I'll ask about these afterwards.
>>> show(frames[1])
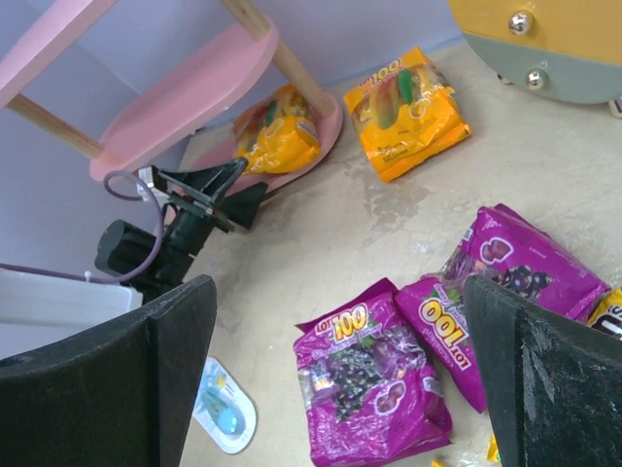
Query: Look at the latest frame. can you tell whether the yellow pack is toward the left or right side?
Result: Right
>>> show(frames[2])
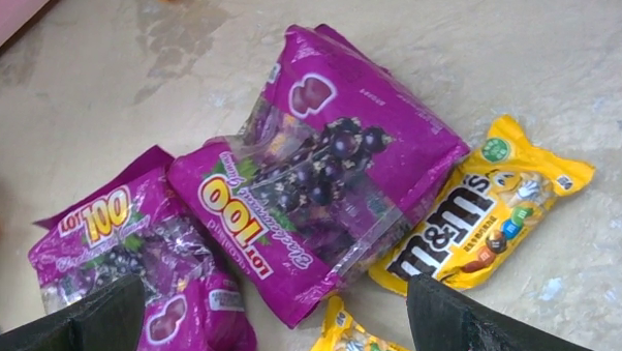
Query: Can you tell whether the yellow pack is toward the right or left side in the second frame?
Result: Right
